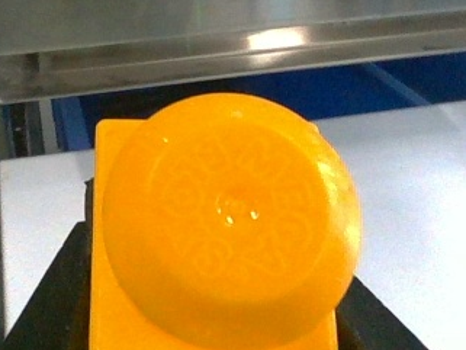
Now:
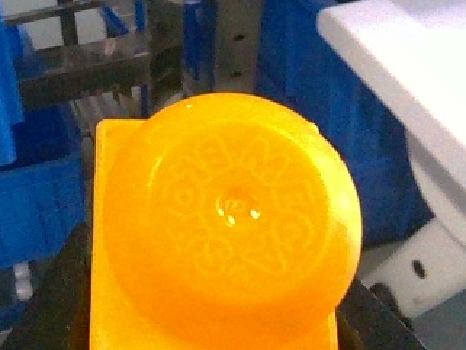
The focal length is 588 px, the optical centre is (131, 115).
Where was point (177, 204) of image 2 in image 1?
moved
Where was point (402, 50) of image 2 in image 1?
[41, 228]
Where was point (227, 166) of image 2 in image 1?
moved
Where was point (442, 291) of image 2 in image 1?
out of view
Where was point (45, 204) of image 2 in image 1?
out of view
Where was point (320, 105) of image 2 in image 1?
hidden
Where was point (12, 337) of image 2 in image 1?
on the gripper
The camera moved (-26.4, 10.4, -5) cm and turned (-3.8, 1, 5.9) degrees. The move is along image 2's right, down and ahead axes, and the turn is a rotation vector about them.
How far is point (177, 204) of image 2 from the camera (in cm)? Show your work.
Same point in image 1: it moved, so can't triangulate
Depth ~ 6.7 cm
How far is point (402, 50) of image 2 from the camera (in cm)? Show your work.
Same point in image 1: (41, 228)
Lens distortion: small
Without the rotation = (41, 228) rotated by (3.8, -1, -5.9) degrees = (42, 197)
Shift in x = 42 - 402 = -360 px
Pixels from centre = 42 - 131 = -89 px
Depth = (focal length * move right - pixels from centre * move ahead) / shift = (588 * (-26.4) - (-89) * (-5)) / (-360) = (-15523.2 - 445) / (-360) = -15968.2 / (-360) = 44.4 cm
